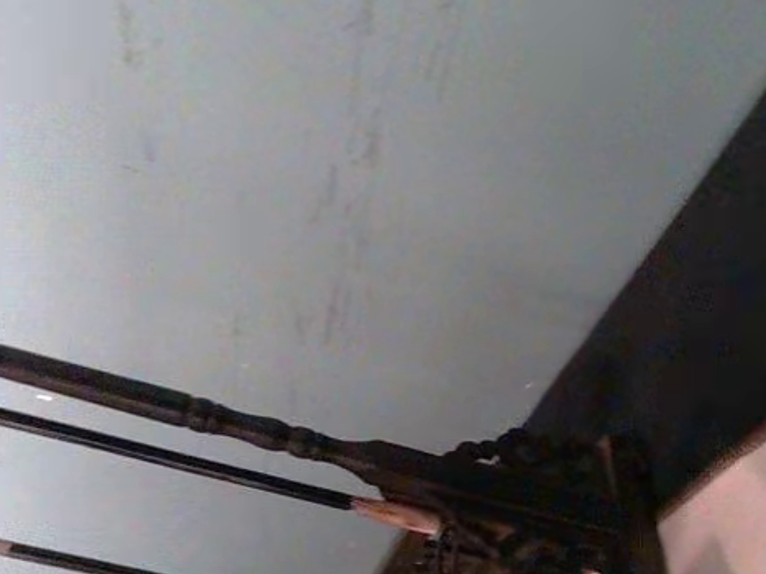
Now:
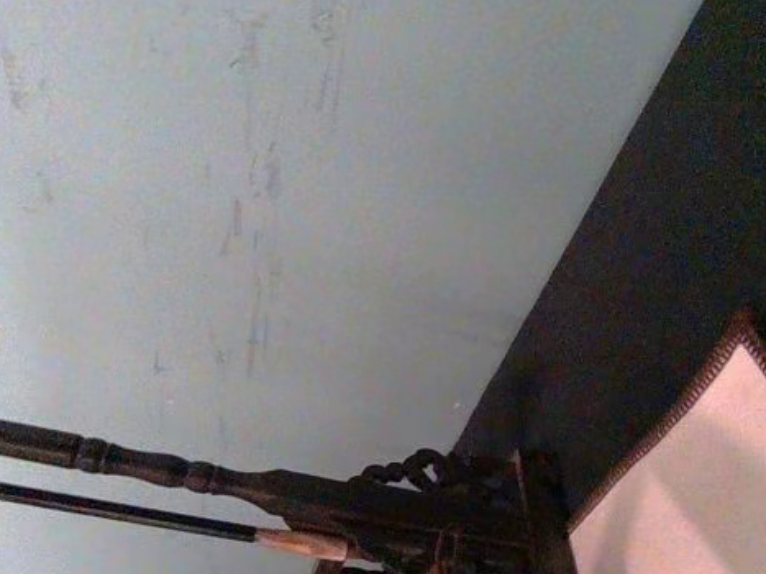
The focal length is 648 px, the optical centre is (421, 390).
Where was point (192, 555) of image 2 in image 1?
[250, 516]
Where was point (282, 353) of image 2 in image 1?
[362, 323]
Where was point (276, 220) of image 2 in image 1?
[371, 189]
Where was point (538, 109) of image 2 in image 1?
[653, 86]
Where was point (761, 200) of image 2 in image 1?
out of view
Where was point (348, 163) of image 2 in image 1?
[450, 134]
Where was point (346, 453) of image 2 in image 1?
[413, 424]
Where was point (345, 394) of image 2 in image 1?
[419, 368]
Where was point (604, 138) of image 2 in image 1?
[718, 119]
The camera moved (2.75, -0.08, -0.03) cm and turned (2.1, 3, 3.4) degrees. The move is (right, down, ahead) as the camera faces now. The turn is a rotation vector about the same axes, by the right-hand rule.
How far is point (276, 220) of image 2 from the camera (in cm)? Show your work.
In image 1: (371, 189)
Lens distortion: small
With the camera's turn undone = (371, 189) rotated by (-2.1, -3, -3.4) degrees = (326, 218)
Shift in x = 326 - 276 = 50 px
Pixels from centre = 326 - 421 = -95 px
Depth = (focal length * move right - pixels from centre * move ahead) / shift = (648 * 2.75 - (-95) * (-0.03)) / 50 = (1782 - 2.85) / 50 = 1779.15 / 50 = 35.6 cm
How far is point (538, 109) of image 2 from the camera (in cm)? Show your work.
In image 1: (653, 86)
Lens distortion: small
With the camera's turn undone = (653, 86) rotated by (-2.1, -3, -3.4) degrees = (595, 107)
Shift in x = 595 - 538 = 57 px
Pixels from centre = 595 - 421 = 174 px
Depth = (focal length * move right - pixels from centre * move ahead) / shift = (648 * 2.75 - 174 * (-0.03)) / 57 = (1782 - (-5.22)) / 57 = 1787.22 / 57 = 31.4 cm
